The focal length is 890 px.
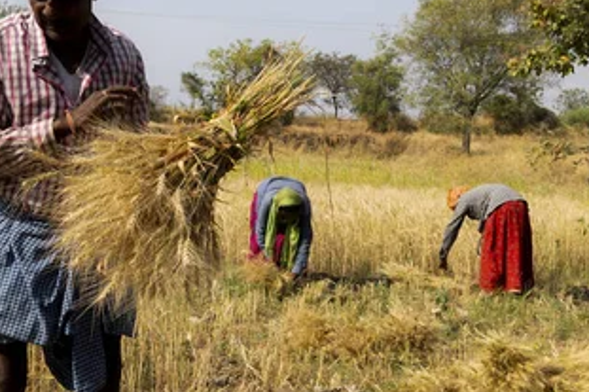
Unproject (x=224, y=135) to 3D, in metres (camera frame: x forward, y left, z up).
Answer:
(2.25, 0.18, 0.15)

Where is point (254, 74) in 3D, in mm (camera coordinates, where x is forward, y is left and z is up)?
(2430, 110, 327)

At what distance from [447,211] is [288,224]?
3.54 meters

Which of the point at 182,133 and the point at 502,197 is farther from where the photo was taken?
the point at 502,197

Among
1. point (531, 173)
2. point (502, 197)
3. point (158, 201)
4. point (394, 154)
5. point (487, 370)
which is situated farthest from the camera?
point (394, 154)

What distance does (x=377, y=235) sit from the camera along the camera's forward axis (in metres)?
8.62

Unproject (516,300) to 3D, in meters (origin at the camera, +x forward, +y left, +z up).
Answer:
(7.01, -1.71, -0.81)

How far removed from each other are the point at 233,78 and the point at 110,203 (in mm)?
536

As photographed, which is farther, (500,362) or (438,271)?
(438,271)

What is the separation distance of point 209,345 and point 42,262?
2.16 metres

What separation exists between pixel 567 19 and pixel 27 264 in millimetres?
16251

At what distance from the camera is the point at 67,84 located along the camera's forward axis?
233cm

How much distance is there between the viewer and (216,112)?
234 cm

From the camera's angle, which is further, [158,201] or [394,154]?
[394,154]

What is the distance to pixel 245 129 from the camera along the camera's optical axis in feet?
7.41

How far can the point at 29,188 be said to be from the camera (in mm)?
2202

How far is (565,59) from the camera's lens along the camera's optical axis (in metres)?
16.8

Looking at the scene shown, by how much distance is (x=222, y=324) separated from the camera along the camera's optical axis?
522 centimetres

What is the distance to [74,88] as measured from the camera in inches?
92.1

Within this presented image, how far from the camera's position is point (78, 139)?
2.21m

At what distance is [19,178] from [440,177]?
20.9 m

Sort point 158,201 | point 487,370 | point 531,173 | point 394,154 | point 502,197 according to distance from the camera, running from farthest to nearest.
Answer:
point 394,154 > point 531,173 > point 502,197 > point 487,370 > point 158,201

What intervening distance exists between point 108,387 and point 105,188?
642 mm
